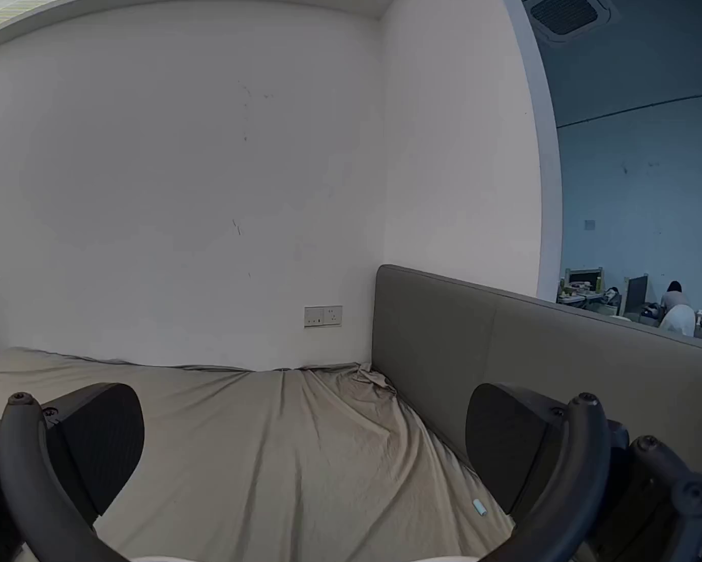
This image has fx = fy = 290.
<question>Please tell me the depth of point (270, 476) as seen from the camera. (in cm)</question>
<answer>In camera coordinates, point (270, 476) has a depth of 64.3 cm.</answer>
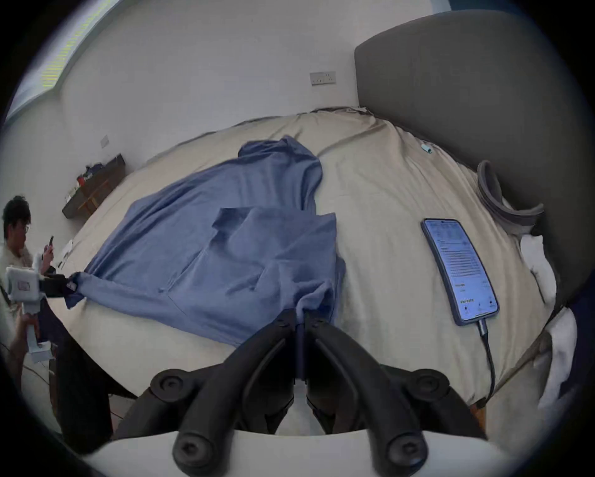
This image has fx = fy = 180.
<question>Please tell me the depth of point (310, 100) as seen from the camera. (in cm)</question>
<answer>In camera coordinates, point (310, 100) has a depth of 104.7 cm.</answer>
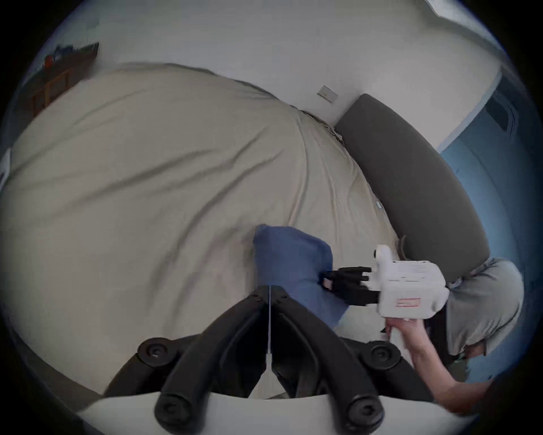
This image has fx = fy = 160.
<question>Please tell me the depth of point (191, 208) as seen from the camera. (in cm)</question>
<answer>In camera coordinates, point (191, 208) has a depth of 25.5 cm.</answer>
